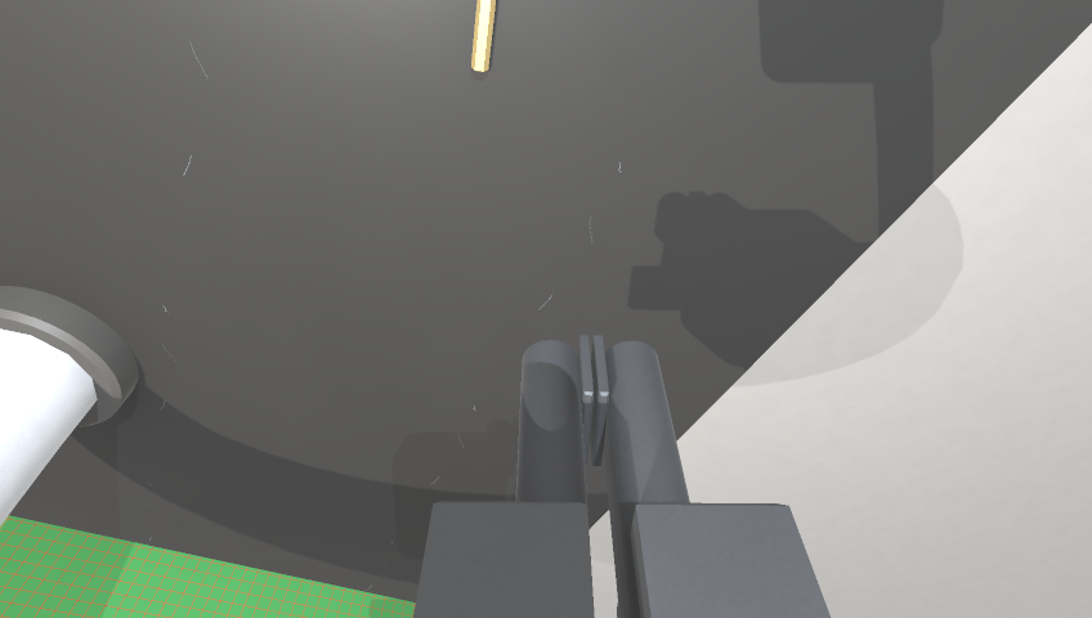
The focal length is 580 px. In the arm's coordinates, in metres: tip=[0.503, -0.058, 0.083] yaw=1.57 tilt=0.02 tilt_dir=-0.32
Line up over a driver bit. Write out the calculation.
Driver bit: pixel (483, 35)
Going straight down, the gripper lands at: (570, 118)
Gap right in the picture ≈ -0.033 m
Gap up in the picture ≈ 0.033 m
Picture right, in the arm's axes = (cos(yaw), sin(yaw)) = (cos(1.57), sin(1.57)) = (0.001, 1.000)
Picture up, in the arm's axes = (-sin(yaw), cos(yaw)) = (-1.000, 0.001)
Move = gap right × picture right + gap up × picture up = -0.033 × (0.001, 1.000) + 0.033 × (-1.000, 0.001) = (-0.033, -0.033) m
Goal = tip + move = (0.503, -0.058) + (-0.033, -0.033) = (0.470, -0.091) m
Distance to move = √((-0.033)² + (-0.033)²) = 0.047 m
Lined up to begin with (within 0.02 m)? 0.047 ≥ 0.02, so no
